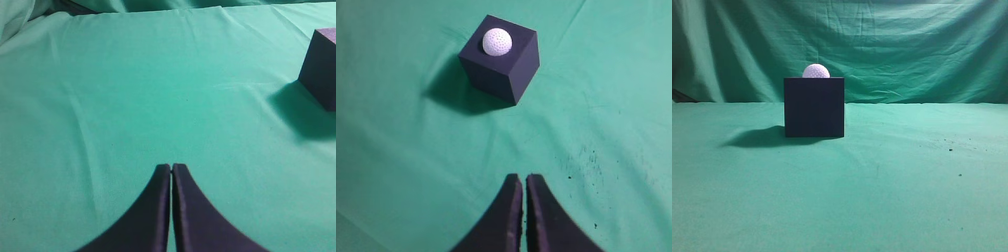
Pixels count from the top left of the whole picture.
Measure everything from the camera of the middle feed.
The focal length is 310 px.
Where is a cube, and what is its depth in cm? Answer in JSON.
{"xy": [500, 67], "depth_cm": 39.9}
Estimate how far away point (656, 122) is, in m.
0.433
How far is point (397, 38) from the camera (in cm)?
55.7
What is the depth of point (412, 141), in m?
0.454
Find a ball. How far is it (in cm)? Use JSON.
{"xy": [496, 41], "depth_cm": 40.6}
